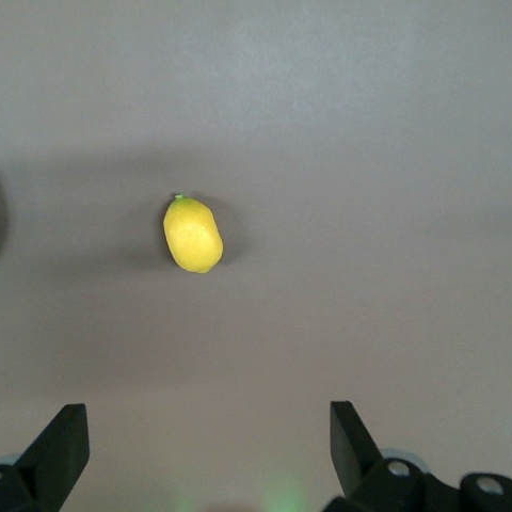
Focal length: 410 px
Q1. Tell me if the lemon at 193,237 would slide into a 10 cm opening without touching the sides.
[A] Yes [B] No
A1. [A] Yes

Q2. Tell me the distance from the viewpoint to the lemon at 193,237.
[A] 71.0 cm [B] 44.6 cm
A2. [B] 44.6 cm

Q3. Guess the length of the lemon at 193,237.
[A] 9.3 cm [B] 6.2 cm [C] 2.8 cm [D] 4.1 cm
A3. [A] 9.3 cm

